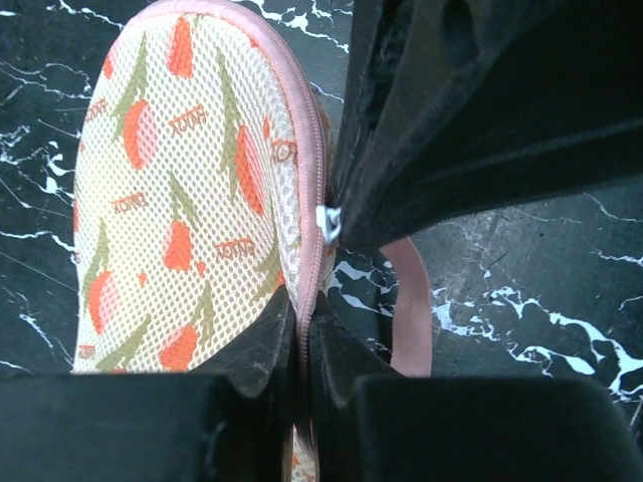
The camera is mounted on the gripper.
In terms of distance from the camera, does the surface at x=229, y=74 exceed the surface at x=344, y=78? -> No.
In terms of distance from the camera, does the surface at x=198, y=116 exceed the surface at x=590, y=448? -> Yes.
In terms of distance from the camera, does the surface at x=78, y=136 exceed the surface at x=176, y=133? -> Yes.
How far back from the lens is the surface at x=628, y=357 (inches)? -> 9in.
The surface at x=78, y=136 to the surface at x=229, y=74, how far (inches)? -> 6in.
